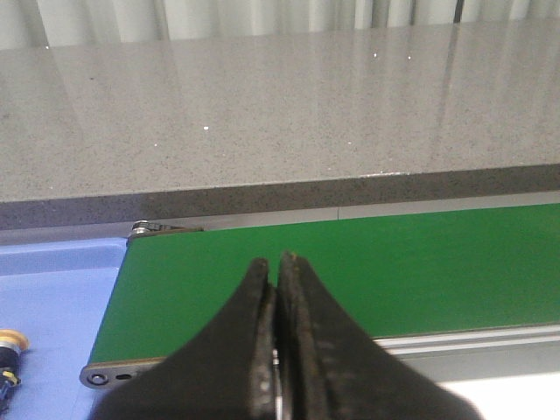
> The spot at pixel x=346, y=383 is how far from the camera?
6.1 centimetres.
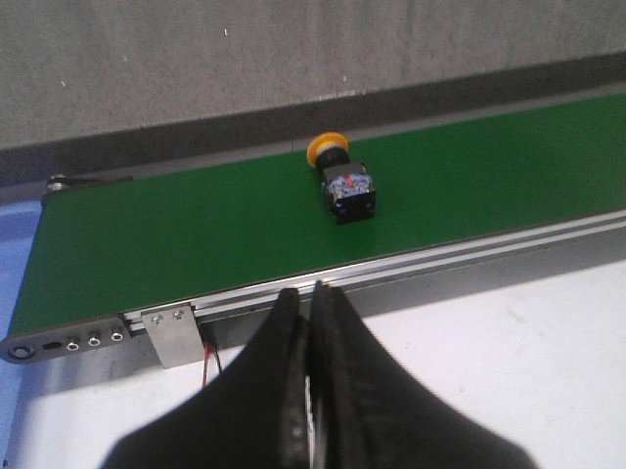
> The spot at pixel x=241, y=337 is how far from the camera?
38.8 centimetres.
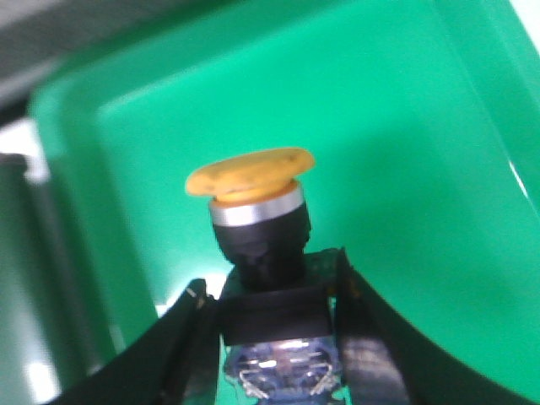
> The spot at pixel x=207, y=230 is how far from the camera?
24.6 centimetres.
